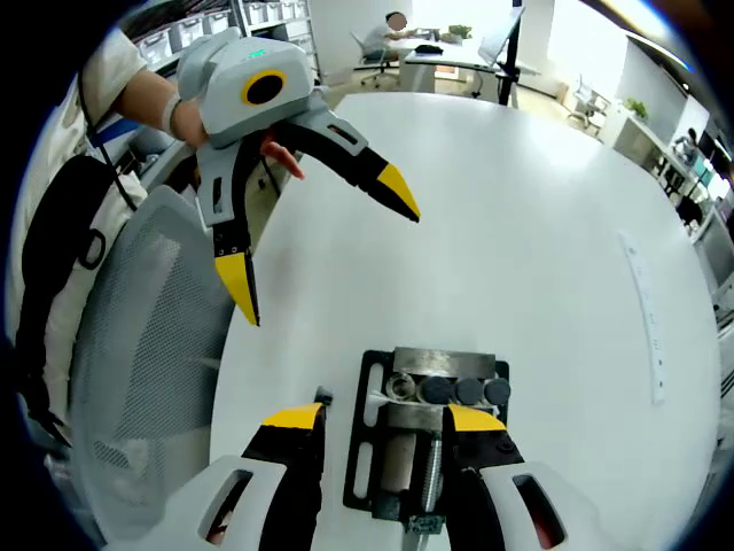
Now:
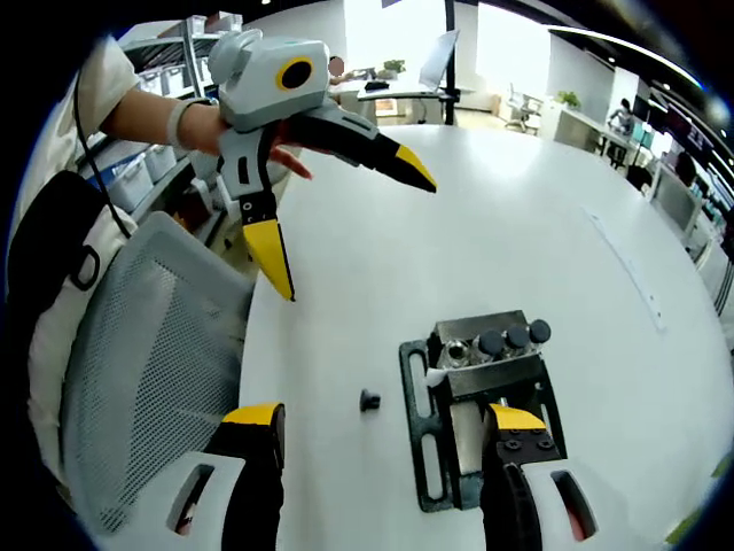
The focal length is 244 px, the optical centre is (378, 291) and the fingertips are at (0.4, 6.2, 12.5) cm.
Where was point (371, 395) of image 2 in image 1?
[324, 393]
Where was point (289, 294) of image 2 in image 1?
[254, 320]
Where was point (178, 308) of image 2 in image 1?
[179, 271]
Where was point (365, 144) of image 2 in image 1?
[348, 158]
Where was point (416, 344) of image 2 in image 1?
[382, 355]
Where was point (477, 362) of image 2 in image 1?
[419, 402]
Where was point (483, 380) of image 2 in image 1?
[421, 418]
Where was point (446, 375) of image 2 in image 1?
[387, 404]
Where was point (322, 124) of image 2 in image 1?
[306, 132]
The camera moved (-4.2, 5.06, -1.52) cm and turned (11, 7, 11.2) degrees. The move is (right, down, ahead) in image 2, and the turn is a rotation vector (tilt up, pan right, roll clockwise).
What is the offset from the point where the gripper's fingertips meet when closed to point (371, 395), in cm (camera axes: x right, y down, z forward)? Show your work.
In image 1: (324, 393)
Lens distortion: small
Without the rotation = (324, 393) rotated by (-11, -7, -11.2) degrees = (313, 472)
Disparity in y = 472 - 395 = 77 px
Pixels from centre = 472 - 291 = 181 px
Depth = (focal length * move down - pixels from centre * move ahead) / disparity = (244 * 5.06 - 181 * (-1.52)) / 77 = (1234.64 - (-275.12)) / 77 = 1509.76 / 77 = 19.6 cm
Right of the camera ~ -0.6 cm
Down from the camera ~ 8.8 cm
From the fingertips = (right, down, depth) - fingertips = (-0.6, 8.8, 19.6) - (0.4, 6.2, 12.5) = (-1.0, 2.6, 7.1) cm
Would the fingertips close on that exact spot? no
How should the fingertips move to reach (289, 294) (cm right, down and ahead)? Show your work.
In image 1: (254, 320)
Lens distortion: small
Without the rotation = (254, 320) rotated by (-11, -7, -11.2) degrees = (220, 404)
Disparity in y = 404 - 294 = 110 px
Pixels from centre = 404 - 291 = 113 px
Depth = (focal length * move down - pixels from centre * move ahead) / disparity = (244 * 5.06 - 113 * (-1.52)) / 110 = (1234.64 - (-171.76)) / 110 = 1406.4 / 110 = 12.8 cm
Right of the camera ~ -4.9 cm
Down from the camera ~ 0.1 cm
From the fingertips = (right, down, depth) - fingertips = (-4.9, 0.1, 12.8) - (0.4, 6.2, 12.5) = (-5.3, -6.1, 0.3) cm
Would the fingertips close on that exact spot? no
